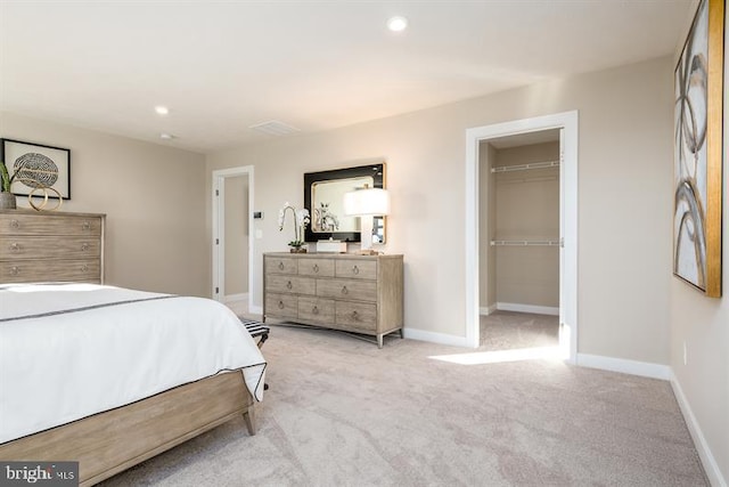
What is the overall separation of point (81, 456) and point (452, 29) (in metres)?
2.87

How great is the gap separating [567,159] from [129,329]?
3296mm

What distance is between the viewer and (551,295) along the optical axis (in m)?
5.45

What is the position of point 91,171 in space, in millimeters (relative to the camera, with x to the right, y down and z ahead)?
(-3336, -878, 4727)

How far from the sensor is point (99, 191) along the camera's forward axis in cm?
480

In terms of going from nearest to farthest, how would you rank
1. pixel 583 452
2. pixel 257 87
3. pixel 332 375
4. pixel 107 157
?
pixel 583 452 → pixel 332 375 → pixel 257 87 → pixel 107 157

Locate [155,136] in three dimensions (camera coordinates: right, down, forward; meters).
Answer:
(-2.71, -1.39, 5.02)

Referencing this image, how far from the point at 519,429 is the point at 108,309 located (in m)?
2.07

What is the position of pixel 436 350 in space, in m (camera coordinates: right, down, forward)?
(0.67, 1.00, 3.60)

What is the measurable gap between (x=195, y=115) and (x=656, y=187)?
435 cm

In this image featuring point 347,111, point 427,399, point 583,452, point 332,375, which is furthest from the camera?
point 347,111

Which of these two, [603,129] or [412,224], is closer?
[603,129]

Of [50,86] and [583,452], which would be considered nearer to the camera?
[583,452]

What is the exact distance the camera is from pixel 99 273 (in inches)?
166

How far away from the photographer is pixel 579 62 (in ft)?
9.74

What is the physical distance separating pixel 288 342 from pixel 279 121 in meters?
2.44

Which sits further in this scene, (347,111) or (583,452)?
(347,111)

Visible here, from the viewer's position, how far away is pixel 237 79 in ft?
10.7

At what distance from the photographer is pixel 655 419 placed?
2.20m

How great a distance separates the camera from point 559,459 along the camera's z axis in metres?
1.79

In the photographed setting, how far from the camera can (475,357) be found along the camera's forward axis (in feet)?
11.1

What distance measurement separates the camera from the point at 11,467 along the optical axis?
122 centimetres

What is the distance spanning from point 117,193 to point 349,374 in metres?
4.02
